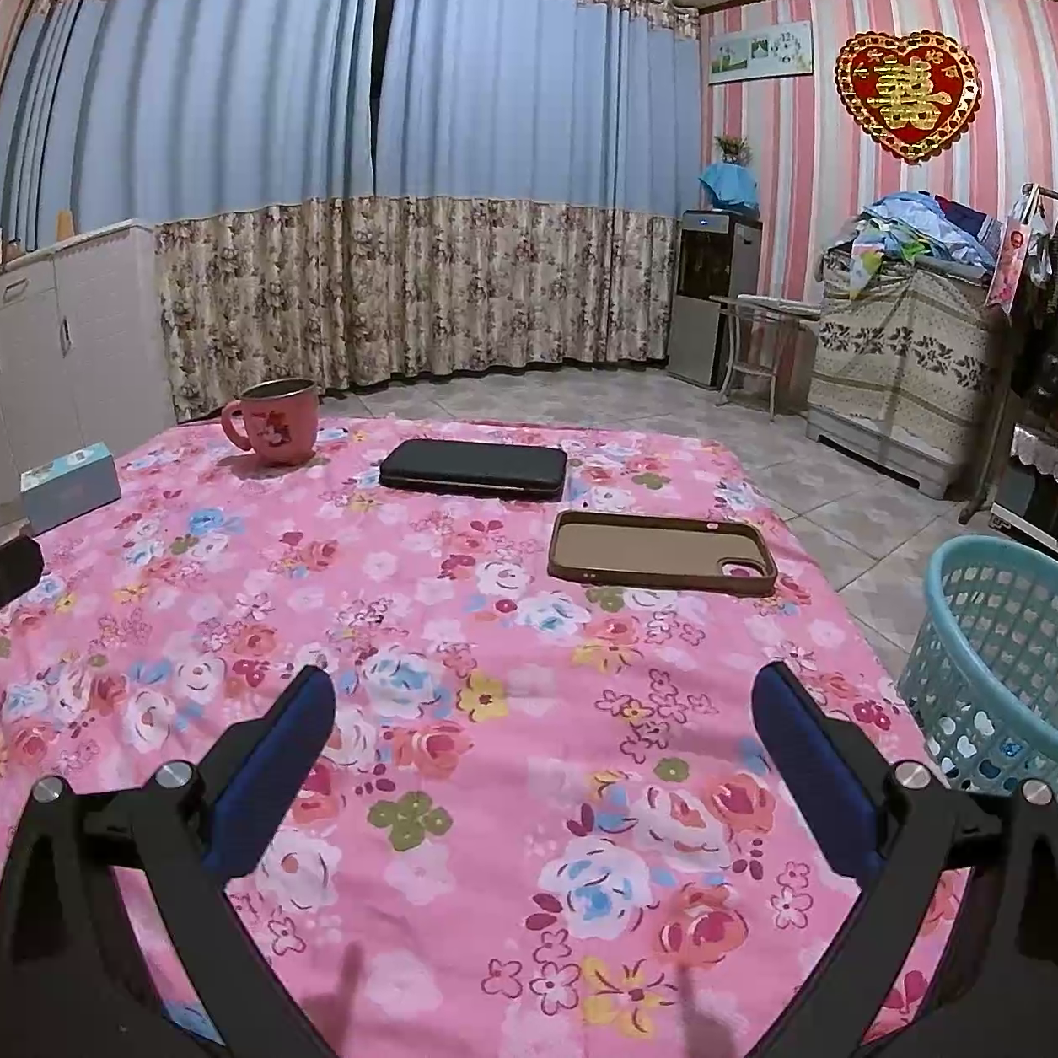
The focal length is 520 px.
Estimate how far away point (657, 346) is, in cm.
301.7
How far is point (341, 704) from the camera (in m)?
0.212
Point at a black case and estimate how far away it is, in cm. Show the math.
Location: (485, 469)
Endpoints: (381, 462), (565, 475)
Apparent size = √((565 - 381)² + (475 - 462)²) = 184 px
Real size ≈ 15.5 cm
Distance = focal length · real size / apparent size = 520 · 15.5 / 184 = 43.8 cm
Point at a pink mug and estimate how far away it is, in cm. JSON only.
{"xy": [278, 412], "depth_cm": 42.1}
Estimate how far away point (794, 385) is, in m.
2.379
